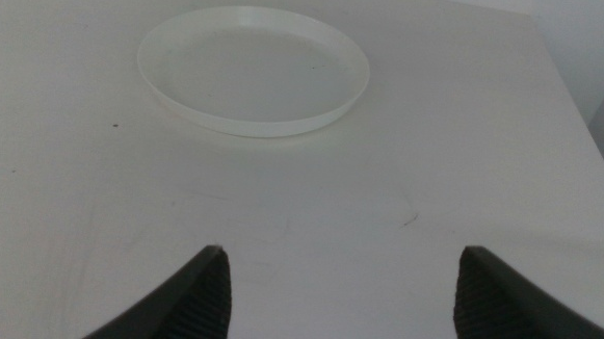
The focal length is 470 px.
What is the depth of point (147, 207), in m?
0.28
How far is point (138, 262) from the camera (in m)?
0.26
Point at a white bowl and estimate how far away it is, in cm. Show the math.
Location: (253, 67)
Endpoints: (139, 72), (369, 72)
Span in the image = 369 - 139 = 230 px
Real span ≈ 18.4 cm
Distance = focal length * real span / span in the image = 470 * 18.4 / 230 = 37.6 cm
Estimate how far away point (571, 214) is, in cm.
32.8
